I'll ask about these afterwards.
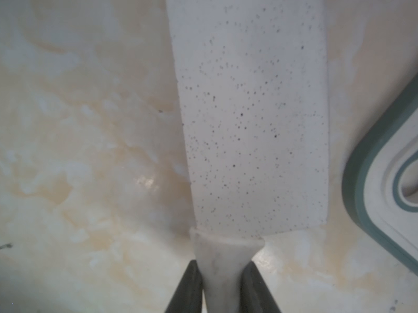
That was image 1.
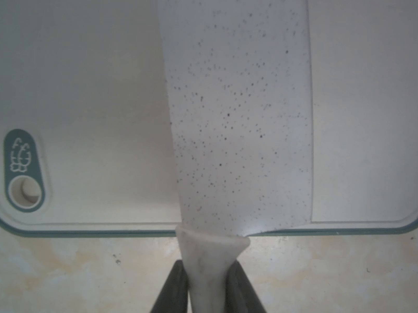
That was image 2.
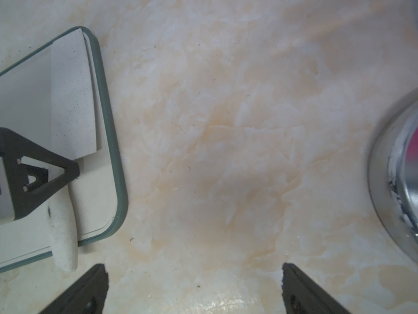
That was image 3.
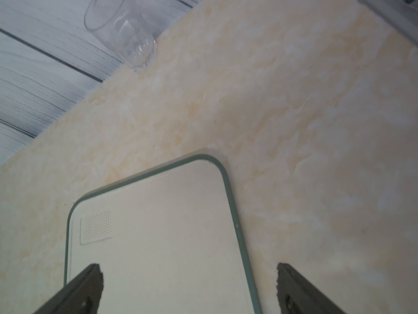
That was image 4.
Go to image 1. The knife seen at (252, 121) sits 8.1 centimetres from the camera.
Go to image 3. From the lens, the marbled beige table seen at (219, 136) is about 18.6 centimetres away.
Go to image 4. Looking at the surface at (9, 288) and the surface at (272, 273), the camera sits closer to the surface at (272, 273).
